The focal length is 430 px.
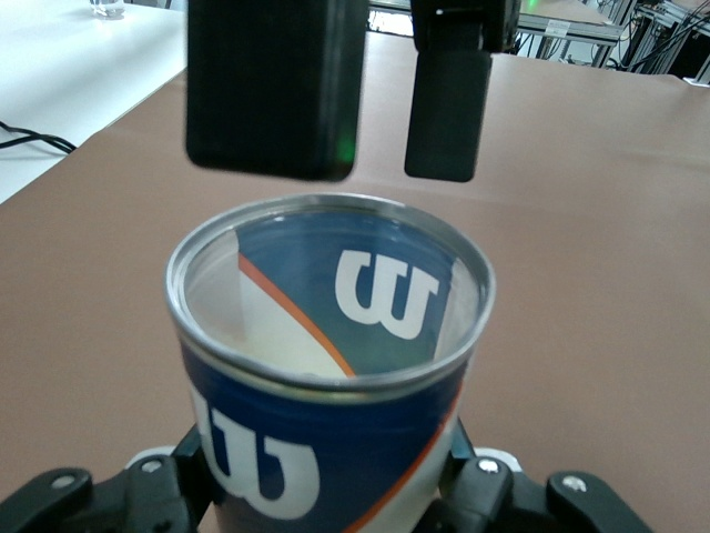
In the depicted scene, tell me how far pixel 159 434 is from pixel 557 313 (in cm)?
34.4

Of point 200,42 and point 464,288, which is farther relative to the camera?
point 464,288

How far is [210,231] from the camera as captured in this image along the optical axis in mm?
126

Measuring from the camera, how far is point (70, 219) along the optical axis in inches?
16.95

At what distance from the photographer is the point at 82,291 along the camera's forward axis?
36.1 cm

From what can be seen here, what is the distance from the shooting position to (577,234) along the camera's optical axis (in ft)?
1.649

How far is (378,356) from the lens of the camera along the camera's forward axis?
0.524 ft

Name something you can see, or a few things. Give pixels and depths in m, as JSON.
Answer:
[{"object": "can", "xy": [334, 366], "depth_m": 0.164}]

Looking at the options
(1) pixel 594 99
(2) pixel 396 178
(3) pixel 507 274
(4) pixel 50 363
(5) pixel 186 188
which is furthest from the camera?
(1) pixel 594 99

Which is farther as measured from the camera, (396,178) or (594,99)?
(594,99)

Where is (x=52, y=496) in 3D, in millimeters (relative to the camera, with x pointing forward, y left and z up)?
(97, 69, -51)

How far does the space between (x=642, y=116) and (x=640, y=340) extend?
2.223 feet

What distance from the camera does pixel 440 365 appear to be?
0.094 m

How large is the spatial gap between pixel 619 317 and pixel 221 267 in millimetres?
399

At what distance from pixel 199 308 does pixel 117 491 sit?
0.163 feet

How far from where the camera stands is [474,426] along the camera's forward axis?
303 millimetres

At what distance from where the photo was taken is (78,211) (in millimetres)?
441

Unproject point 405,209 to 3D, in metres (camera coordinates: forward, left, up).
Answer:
(0.138, -0.015, 0.020)
